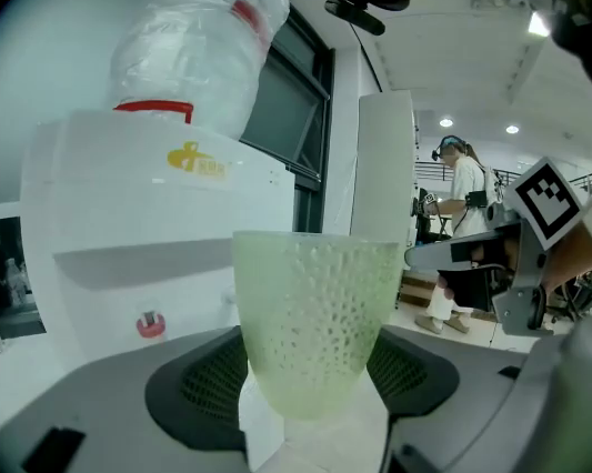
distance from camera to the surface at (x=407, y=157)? Around 96.7 centimetres.
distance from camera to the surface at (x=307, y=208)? Around 143.4 centimetres.
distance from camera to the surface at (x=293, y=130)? Around 123.4 centimetres.
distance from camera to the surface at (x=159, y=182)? Around 11.0 centimetres.
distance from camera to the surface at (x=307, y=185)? Around 123.6 centimetres.
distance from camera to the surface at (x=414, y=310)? Around 135.2 centimetres.
